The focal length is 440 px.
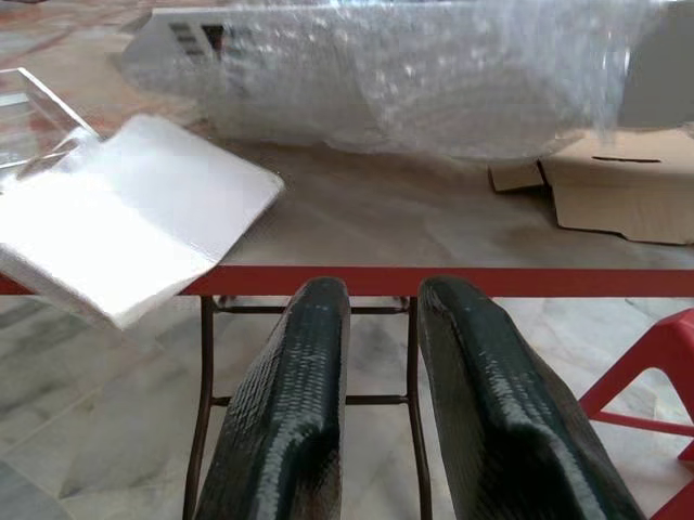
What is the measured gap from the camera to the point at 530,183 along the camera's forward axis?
25.9 cm

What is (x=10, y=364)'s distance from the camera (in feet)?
3.165

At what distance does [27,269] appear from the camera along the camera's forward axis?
0.641 ft

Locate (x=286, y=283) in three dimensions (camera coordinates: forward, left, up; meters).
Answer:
(0.220, 0.033, -0.011)

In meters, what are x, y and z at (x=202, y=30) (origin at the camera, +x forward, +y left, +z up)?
(0.231, 0.080, 0.122)

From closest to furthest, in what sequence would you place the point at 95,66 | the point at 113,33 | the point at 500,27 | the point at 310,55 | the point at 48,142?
the point at 500,27, the point at 310,55, the point at 48,142, the point at 95,66, the point at 113,33

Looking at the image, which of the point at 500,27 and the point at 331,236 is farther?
the point at 331,236

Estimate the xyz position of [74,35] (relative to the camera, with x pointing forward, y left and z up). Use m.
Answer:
(0.522, 0.334, 0.272)

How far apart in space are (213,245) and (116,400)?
34.60 inches

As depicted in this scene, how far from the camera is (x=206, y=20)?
226mm

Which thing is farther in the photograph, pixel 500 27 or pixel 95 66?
pixel 95 66

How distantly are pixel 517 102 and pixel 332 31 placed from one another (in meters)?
0.086

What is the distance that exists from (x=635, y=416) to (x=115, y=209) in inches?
45.84

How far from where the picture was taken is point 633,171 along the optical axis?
0.862ft

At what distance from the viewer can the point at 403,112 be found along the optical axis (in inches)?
7.50

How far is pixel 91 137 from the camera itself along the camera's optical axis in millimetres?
264

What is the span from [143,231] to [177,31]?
0.114 m

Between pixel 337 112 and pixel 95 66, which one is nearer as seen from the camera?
pixel 337 112

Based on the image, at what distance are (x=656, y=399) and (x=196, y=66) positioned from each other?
1227mm

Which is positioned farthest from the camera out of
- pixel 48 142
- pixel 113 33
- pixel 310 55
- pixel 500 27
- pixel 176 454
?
pixel 176 454

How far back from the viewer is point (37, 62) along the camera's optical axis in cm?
41.3

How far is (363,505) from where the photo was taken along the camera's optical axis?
0.801 metres

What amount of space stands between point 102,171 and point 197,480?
0.690 m
